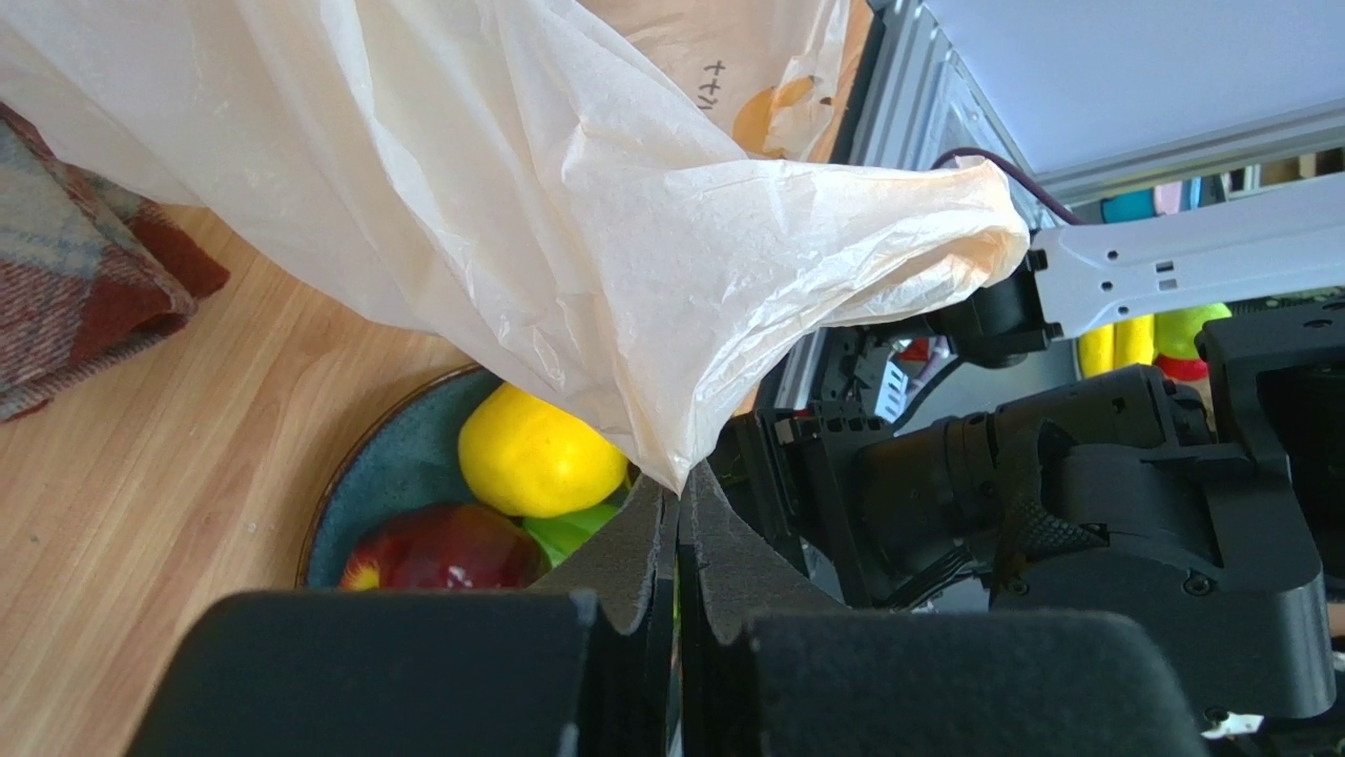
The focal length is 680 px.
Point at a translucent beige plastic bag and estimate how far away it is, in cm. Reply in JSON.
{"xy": [459, 159], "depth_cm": 12.3}
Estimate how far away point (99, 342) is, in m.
0.212
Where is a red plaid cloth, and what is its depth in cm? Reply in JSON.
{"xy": [105, 271], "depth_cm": 21.4}
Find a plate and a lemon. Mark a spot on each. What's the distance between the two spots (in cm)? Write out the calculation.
Plate: pixel (399, 474), depth ≈ 29.8 cm
Lemon: pixel (543, 469), depth ≈ 28.0 cm
Offset across the image ≈ 6.7 cm
Depth offset = 29.8 − 28.0 = 1.8 cm
Straight-line distance = √(offset across the image² + depth offset²) = √(6.7² + 1.8²) = 6.9 cm
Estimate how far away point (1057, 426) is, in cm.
21.8
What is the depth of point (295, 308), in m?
0.290
